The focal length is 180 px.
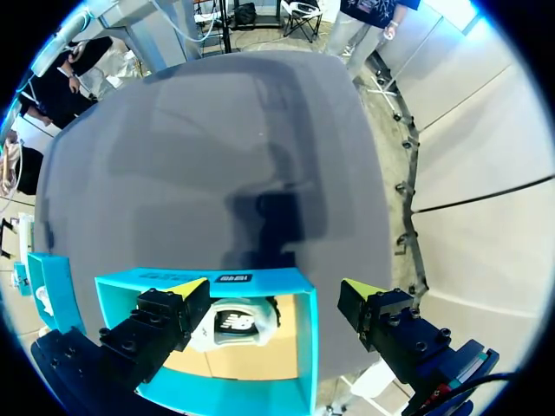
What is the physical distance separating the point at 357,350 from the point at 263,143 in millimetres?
550

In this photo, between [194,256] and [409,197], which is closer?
[194,256]

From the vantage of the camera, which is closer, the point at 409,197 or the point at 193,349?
the point at 193,349

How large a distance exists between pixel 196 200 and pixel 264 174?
15.1 centimetres

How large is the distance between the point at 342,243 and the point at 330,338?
0.223 m

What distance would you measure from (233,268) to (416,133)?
1.906 m

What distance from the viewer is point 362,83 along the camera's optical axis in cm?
135.0

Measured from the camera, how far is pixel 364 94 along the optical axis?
4.353 ft

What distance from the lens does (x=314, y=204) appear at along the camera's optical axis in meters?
0.368

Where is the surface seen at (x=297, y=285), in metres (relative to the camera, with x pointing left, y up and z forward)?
(-0.028, -0.094, 0.221)

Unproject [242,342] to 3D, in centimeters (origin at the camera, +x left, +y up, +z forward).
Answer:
(5.3, -20.6, 23.2)

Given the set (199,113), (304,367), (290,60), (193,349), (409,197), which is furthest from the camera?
(409,197)

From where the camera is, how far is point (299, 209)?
365mm

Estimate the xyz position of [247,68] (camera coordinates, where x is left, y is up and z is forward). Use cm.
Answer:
(8.3, 41.7, 41.0)

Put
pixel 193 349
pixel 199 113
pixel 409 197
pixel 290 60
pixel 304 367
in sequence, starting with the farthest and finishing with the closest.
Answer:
pixel 409 197, pixel 290 60, pixel 199 113, pixel 193 349, pixel 304 367

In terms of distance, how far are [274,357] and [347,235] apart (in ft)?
1.044

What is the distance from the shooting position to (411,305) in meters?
0.060

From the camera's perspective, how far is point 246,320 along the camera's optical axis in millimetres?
268

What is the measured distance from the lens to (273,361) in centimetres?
31.2

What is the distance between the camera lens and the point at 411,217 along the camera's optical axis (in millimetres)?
1079

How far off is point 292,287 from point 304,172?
24.1cm

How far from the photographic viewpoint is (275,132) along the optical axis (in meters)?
0.384

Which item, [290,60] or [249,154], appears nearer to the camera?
[249,154]
